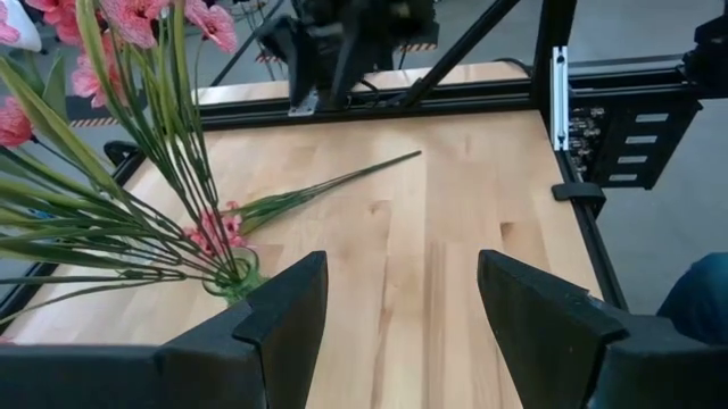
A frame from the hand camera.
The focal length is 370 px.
Measured from the camera, is point [273, 144] farther than point [592, 35]? no
Measured from the camera, is point [693, 25] farther than point [484, 85]? yes
Measured from the camera, is point [683, 220] farther than point [234, 189]? yes
What is the distance between the camera and point [307, 230]? Tell me briefly. It's 51.9 centimetres away.
Point [234, 189] from point [273, 144], distance? Tell me briefly. Straight line: 12.1 centimetres.
